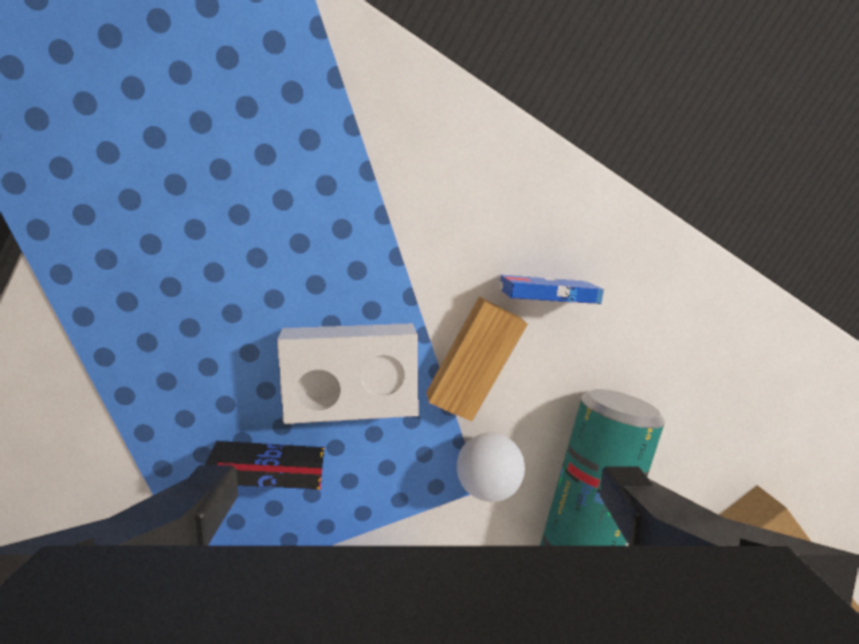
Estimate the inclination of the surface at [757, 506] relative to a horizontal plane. Approx. 90 degrees.
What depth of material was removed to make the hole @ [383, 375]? Approx. 4 millimetres.
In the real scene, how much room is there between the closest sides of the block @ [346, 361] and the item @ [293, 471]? Approx. 26 millimetres.
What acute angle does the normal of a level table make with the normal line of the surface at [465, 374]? Approx. 0 degrees.
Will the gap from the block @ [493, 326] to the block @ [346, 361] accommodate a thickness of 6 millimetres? Yes.
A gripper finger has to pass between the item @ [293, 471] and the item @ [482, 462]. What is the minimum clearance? Approx. 85 millimetres.
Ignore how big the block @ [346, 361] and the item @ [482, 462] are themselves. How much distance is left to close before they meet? Approx. 41 millimetres.
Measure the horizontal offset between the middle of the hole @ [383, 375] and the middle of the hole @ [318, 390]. Approx. 39 millimetres.
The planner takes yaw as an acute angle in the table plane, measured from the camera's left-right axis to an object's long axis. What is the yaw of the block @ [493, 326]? Approx. 62 degrees.
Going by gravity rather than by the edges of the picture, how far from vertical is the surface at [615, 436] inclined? Approx. 60 degrees.
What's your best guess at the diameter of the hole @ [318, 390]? Approx. 26 millimetres.
